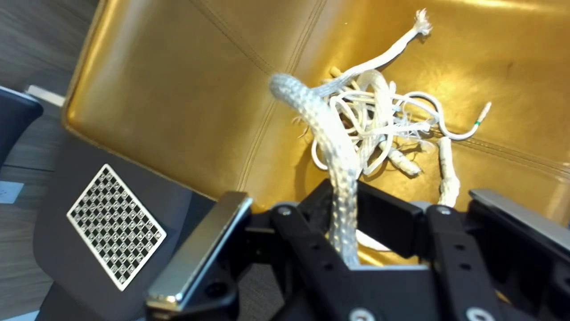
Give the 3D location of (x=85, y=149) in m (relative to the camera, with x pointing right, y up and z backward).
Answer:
(-0.632, 0.036, -1.037)

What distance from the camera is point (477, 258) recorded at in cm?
8.9

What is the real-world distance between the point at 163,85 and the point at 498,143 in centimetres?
41.8

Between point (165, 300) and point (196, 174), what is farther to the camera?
point (196, 174)

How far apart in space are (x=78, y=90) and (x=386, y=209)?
0.28m

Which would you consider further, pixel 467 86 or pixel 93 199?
pixel 93 199

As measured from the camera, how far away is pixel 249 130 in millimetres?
468

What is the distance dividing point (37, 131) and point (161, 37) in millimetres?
1074

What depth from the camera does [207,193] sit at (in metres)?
0.44

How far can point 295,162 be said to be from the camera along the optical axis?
49.7 centimetres

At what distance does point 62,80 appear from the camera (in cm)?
112.8

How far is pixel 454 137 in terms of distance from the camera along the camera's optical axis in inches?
17.35

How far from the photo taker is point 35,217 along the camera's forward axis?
1.25 metres

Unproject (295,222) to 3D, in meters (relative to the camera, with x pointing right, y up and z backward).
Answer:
(0.004, -0.022, -0.116)

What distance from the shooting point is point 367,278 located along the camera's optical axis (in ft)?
0.30

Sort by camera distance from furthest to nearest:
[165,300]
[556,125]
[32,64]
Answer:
[32,64] → [556,125] → [165,300]

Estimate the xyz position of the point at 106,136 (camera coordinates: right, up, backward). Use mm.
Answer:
(-172, 24, -315)

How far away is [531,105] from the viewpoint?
0.42 metres

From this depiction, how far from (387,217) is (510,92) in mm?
400

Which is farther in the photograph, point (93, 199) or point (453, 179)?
point (93, 199)

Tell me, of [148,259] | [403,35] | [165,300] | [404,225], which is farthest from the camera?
[148,259]

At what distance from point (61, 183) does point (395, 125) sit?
1.05 metres

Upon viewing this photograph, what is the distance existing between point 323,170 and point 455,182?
6.91 inches
